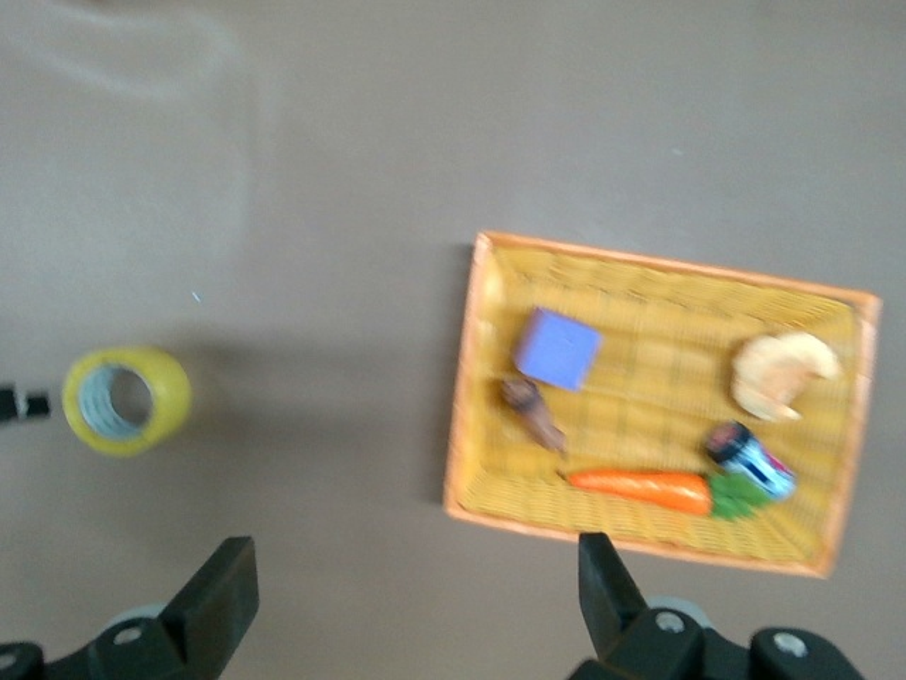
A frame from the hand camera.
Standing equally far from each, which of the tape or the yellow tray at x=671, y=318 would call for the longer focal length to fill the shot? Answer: the tape
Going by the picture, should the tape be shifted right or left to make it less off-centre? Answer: right
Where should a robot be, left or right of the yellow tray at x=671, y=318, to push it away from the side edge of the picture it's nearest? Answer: right
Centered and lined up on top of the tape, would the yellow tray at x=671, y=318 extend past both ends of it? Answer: yes
